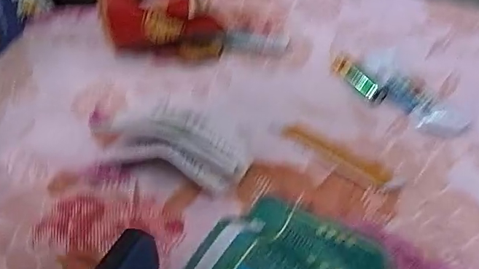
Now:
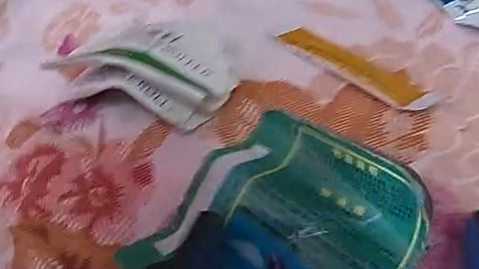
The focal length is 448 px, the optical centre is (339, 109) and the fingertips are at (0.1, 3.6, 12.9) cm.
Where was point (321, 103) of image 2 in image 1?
[316, 182]
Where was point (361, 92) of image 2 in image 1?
[344, 178]
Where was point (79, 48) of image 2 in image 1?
[110, 120]
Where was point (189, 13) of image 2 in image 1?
[205, 102]
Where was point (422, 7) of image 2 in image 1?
[392, 111]
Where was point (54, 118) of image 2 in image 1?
[91, 174]
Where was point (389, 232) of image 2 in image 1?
out of view
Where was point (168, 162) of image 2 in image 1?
[195, 220]
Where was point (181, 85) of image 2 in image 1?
[212, 159]
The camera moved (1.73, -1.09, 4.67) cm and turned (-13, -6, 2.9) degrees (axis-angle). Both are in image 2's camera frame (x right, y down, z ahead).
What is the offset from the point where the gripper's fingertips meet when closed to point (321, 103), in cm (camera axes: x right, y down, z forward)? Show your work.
Match in image 1: (316, 182)
Lens distortion: small
Corrected for the turn = (316, 182) rotated by (13, 6, -2.9) degrees = (364, 80)
Parallax in x = 364 - 321 = 43 px
Pixels from centre = 364 - 339 = 25 px
Depth = (focal length * move right - pixels from centre * move ahead) / parallax = (448 * 1.73 - 25 * 4.67) / 43 = (775.04 - 116.75) / 43 = 658.29 / 43 = 15.3 cm
Right of the camera = (x - centre x) * depth / focal length = (321 - 339) * 15.3 / 448 = -0.6 cm
Down from the camera = (y - centre y) * depth / focal length = (103 - 109) * 15.3 / 448 = -0.2 cm
Offset = (right, down, depth) - fingertips = (-0.6, -0.2, 15.3) - (0.1, 3.6, 12.9) = (-0.7, -3.8, 2.4) cm
Is that point where the fingertips would close? no
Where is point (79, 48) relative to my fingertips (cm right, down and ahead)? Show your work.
Match in image 1: (110, 120)
Lens distortion: too large to triangulate
Depth: about 17.3 cm
Right of the camera: about -11.5 cm
Down from the camera: about -2.7 cm
Offset = (right, down, depth) - fingertips = (-11.5, -2.7, 17.3) - (0.1, 3.6, 12.9) = (-11.6, -6.3, 4.4) cm
Is that point where the fingertips would close? no
